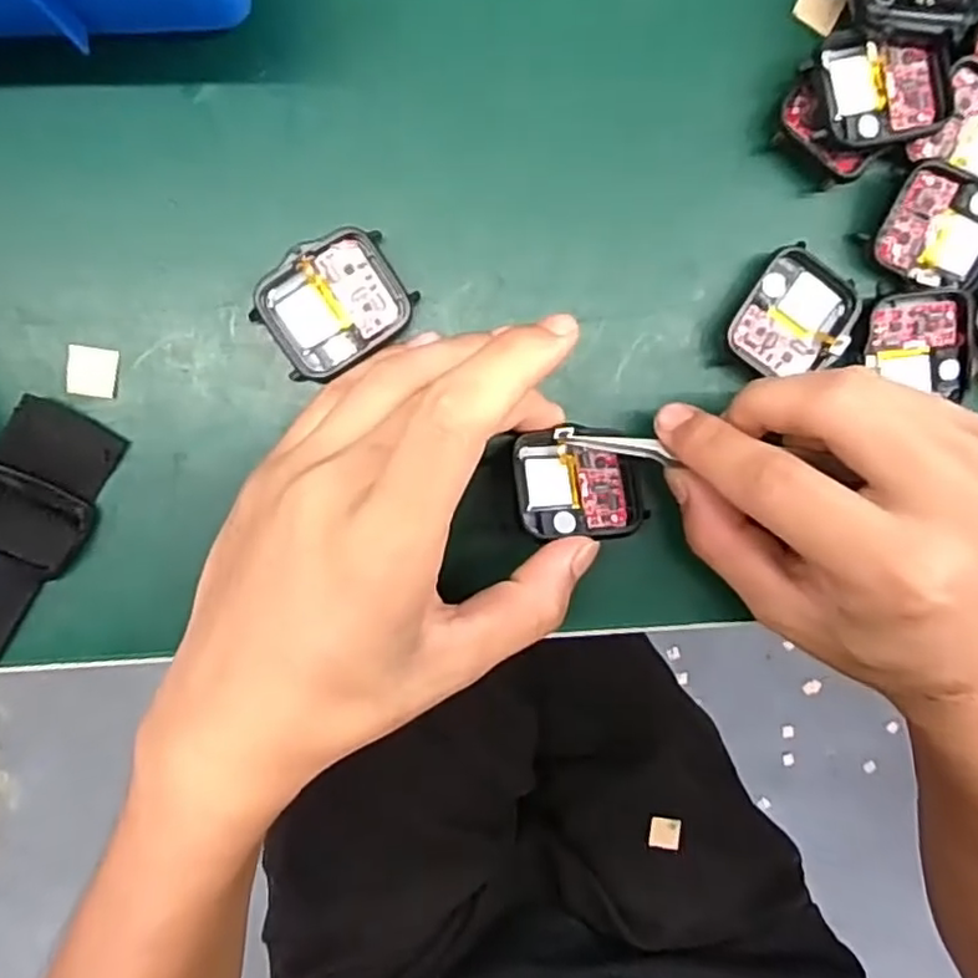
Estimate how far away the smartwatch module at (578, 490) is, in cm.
24.6
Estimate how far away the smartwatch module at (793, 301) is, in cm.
25.6
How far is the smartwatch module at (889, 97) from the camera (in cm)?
24.4
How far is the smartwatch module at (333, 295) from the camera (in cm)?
24.4
